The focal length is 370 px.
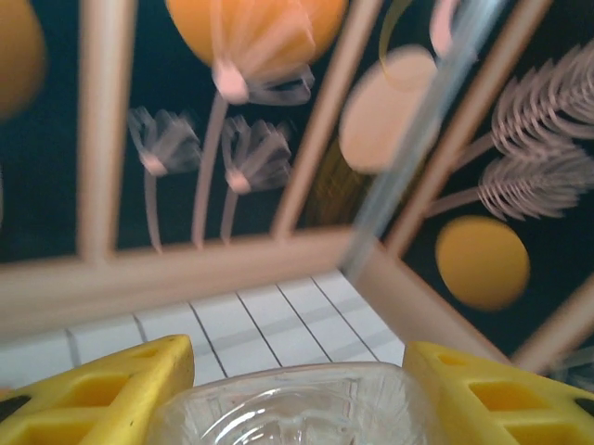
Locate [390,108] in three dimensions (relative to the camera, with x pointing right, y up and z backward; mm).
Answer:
(187, 230, -721)

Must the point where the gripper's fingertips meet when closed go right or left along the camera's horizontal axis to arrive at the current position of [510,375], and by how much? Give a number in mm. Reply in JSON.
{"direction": "right", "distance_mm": 41}

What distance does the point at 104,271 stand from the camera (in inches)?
23.22

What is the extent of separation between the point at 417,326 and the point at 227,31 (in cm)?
71.2

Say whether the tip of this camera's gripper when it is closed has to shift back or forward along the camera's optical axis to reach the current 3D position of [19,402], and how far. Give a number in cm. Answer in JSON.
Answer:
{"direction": "back", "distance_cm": 3.2}

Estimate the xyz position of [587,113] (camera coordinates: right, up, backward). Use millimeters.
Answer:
(454, 173, -564)

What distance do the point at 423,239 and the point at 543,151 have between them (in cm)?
28.7

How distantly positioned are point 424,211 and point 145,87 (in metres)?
0.606

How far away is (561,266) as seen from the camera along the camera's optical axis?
609 millimetres

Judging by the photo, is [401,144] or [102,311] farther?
[401,144]

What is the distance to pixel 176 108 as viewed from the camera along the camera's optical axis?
1.620 feet

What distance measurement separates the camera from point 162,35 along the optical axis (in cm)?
43.1

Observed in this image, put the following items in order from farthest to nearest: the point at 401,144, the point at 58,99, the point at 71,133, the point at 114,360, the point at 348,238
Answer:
the point at 348,238 → the point at 401,144 → the point at 71,133 → the point at 58,99 → the point at 114,360

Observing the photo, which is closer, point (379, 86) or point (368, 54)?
point (368, 54)

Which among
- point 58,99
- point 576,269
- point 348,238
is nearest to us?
point 58,99

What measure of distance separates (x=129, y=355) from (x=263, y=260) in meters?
0.717

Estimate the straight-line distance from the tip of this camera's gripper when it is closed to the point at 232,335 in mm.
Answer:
611

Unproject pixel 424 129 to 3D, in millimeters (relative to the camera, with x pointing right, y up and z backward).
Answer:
(275, 203, -778)

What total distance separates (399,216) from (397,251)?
0.276ft

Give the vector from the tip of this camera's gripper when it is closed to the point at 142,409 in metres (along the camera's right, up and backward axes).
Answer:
(-0.029, 0.001, 0.029)

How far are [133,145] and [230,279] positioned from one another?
37.3 cm

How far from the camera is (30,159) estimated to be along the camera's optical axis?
17.14 inches

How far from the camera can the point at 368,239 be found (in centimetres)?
92.1

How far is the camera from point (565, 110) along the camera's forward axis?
587 mm

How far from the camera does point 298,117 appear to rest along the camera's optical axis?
2.012 feet

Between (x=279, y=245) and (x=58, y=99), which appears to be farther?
(x=279, y=245)

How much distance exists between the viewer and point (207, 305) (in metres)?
0.706
